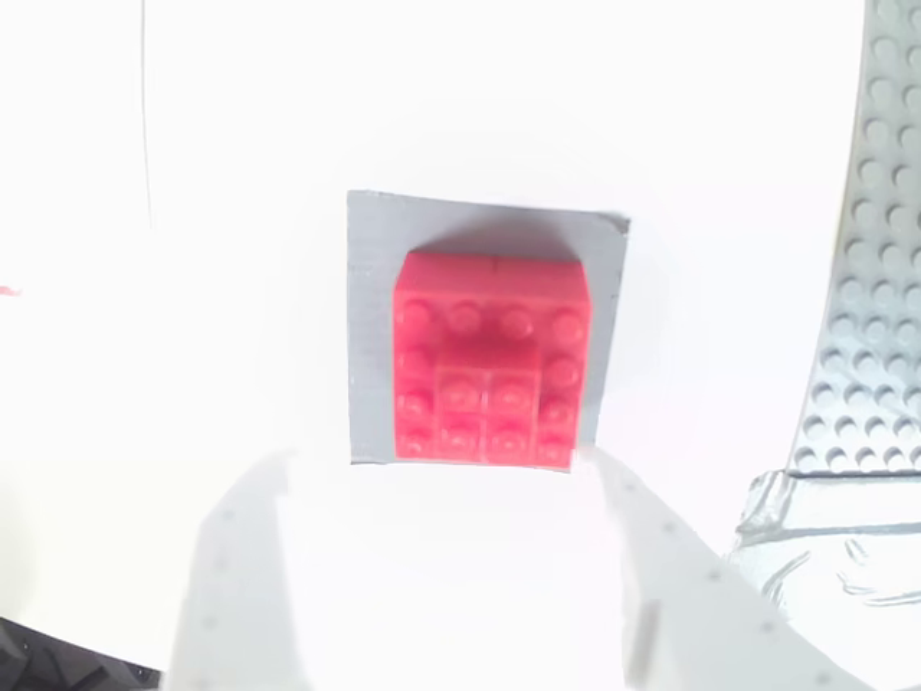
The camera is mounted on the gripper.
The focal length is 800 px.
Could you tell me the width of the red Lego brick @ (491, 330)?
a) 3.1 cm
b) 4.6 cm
a
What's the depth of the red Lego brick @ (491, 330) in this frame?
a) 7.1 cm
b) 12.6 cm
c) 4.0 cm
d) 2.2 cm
b
